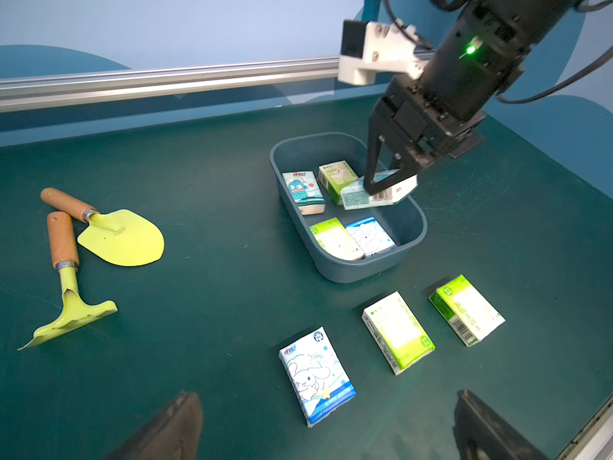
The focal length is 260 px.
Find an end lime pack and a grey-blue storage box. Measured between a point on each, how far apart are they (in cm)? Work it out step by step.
End lime pack: at (474, 318), depth ≈ 30.7 cm
Grey-blue storage box: at (298, 154), depth ≈ 42.3 cm
Difference in the image plane ≈ 31.6 cm
Depth difference = 42.3 − 30.7 = 11.6 cm
Total distance = √(difference in the image plane² + depth difference²) = √(31.6² + 11.6²) = 33.7 cm
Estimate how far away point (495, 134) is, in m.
0.61
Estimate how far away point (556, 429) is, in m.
0.27
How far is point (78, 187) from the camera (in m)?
0.38
